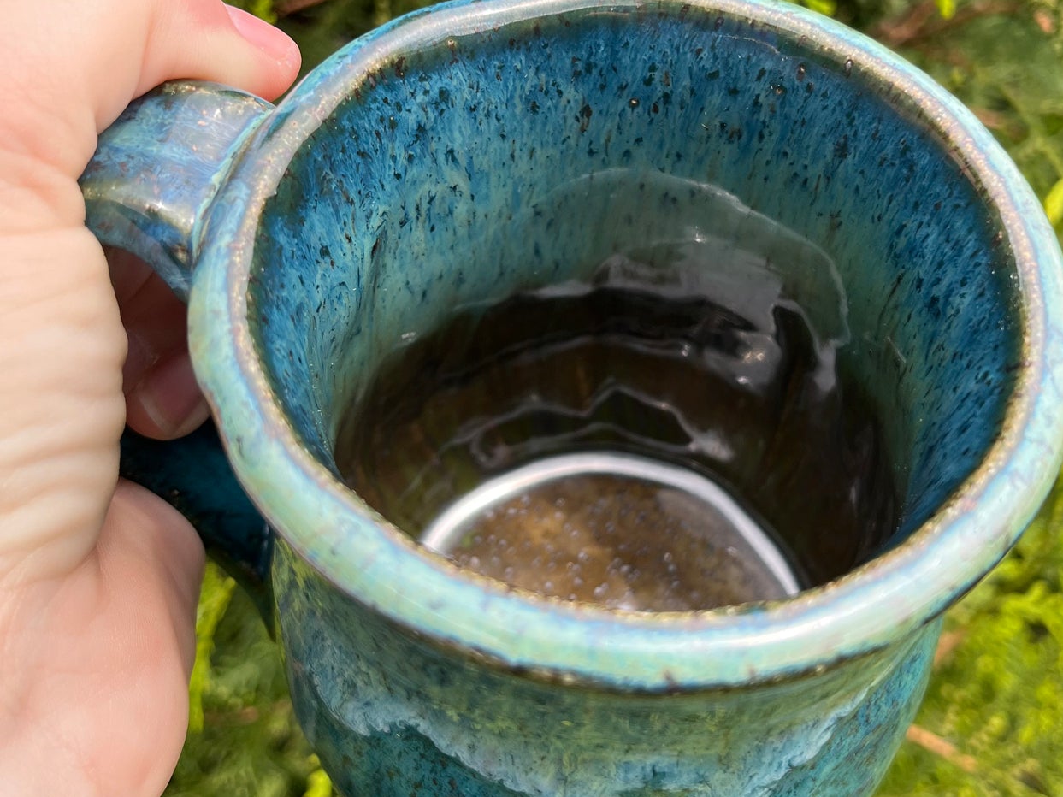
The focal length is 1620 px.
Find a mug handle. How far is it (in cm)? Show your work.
Pixel: (163, 231)
Edge pixels: (158, 92), (268, 626)
Size in the image = √((268 - 158)² + (626 - 92)²) = 545 px
True size ≈ 6.5 cm
Depth = focal length · true size / size in the image = 1620 · 6.5 / 545 = 19.3 cm
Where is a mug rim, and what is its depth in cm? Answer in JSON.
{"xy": [638, 636], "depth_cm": 14.9}
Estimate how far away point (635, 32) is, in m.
0.21
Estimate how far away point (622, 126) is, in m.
0.22
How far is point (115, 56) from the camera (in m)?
0.20
